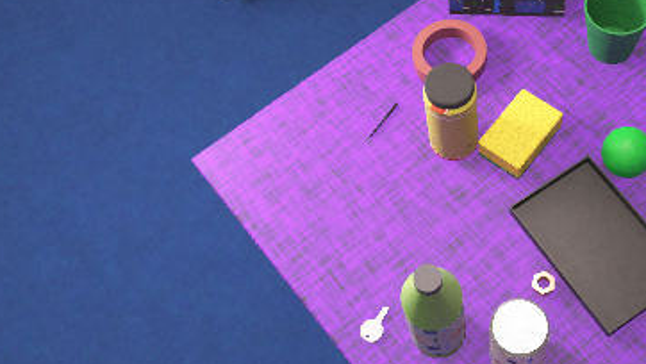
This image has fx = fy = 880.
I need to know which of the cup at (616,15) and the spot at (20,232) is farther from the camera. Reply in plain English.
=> the spot at (20,232)
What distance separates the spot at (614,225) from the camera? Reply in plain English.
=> About 108.2 centimetres.
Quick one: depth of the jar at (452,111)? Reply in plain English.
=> I'd estimate 104.7 centimetres.
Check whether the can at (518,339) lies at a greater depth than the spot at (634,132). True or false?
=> false
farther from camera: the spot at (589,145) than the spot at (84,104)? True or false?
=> false
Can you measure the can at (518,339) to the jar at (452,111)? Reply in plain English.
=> Around 28.6 centimetres, point to point.
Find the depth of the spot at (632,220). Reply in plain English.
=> It's roughly 108.1 centimetres from the lens.
